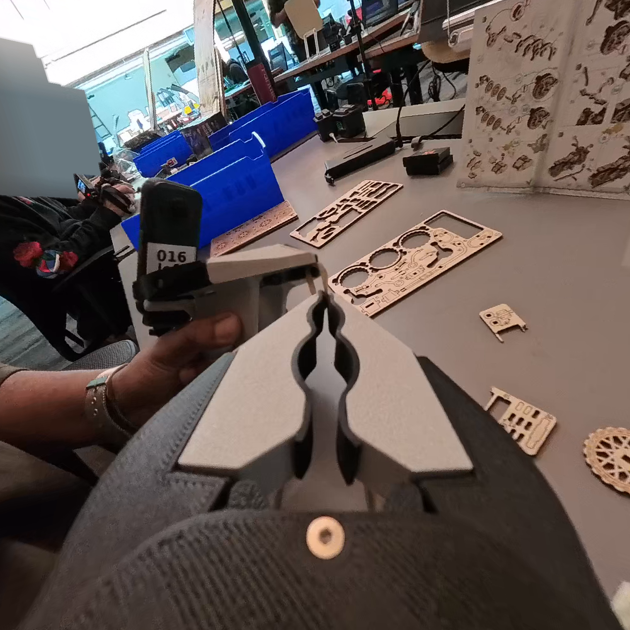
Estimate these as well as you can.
[request] camera to the slotted plate at pixel (x=523, y=419) distance pls
[reply] 17.9cm from the camera.
[request] Is the spot at pixel (x=615, y=561) further away from the camera than the small plate at pixel (x=503, y=319)?
[reply] No
[request] depth check: the grey table at pixel (x=583, y=273) vs the spot at pixel (x=111, y=222), which is farther
[reply] Probably the spot at pixel (x=111, y=222).
[request] Has the spot at pixel (x=213, y=324) got more than 10cm of space between it and the camera?
[reply] Yes
[request] Does the spot at pixel (x=470, y=14) lie farther from the camera than the spot at pixel (x=19, y=341)?
[reply] No
[request] Camera-to-spot at pixel (x=289, y=130) range?
[reply] I'd say 92.1cm.
